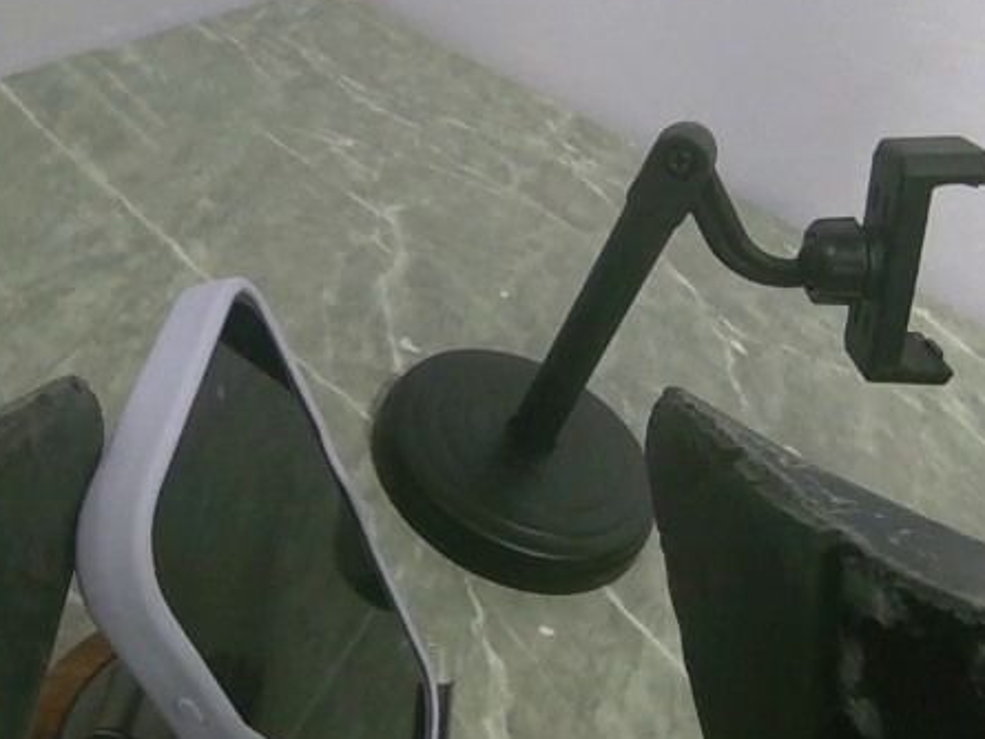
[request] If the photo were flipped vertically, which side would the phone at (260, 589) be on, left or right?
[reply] left
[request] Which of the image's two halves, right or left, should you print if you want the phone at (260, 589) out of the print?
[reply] right
